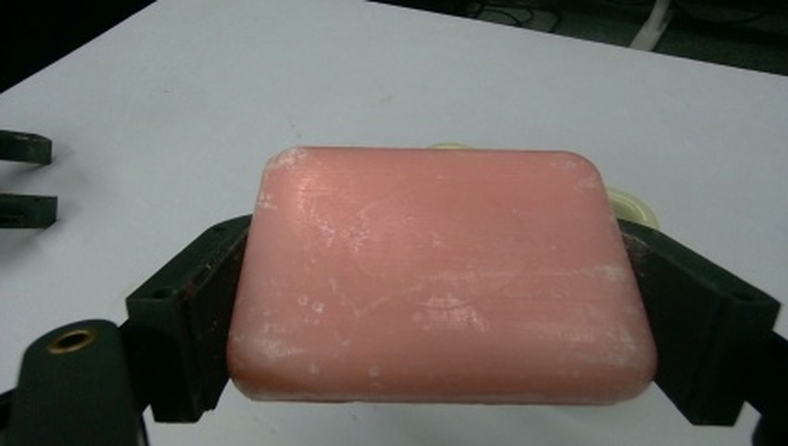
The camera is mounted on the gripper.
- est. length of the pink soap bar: 7.1 cm
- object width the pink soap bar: 4.8 cm
